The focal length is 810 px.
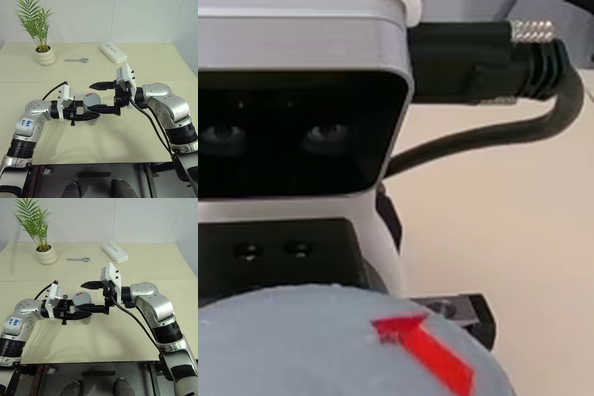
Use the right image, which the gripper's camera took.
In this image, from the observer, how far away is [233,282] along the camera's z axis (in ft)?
0.472

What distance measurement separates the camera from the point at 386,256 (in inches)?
6.76

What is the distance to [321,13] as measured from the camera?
4.89 inches

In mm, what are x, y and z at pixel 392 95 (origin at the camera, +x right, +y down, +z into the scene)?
(-1, -16, 130)

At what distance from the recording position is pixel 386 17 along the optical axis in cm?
12.6

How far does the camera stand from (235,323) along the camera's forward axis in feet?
0.310

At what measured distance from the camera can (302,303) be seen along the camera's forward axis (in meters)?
0.099

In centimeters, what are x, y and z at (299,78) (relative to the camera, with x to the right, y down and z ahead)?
(-1.5, -1.8, 12.3)

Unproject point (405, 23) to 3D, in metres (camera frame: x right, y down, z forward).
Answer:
(0.001, -0.027, 0.130)

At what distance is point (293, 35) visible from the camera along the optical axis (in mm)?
122

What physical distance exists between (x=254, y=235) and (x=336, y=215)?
0.056 feet

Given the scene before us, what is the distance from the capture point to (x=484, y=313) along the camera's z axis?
16.0 cm

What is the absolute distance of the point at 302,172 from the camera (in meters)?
0.147
